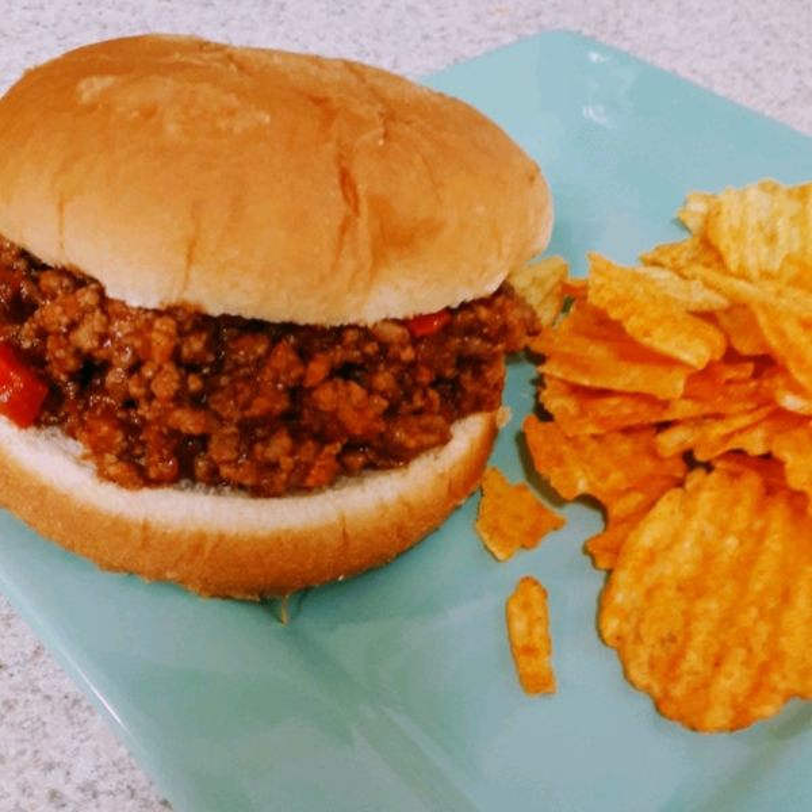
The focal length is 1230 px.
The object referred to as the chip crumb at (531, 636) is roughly two centimetres long.
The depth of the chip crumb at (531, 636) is twenty-five centimetres.
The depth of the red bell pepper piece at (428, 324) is twenty-four centimetres.
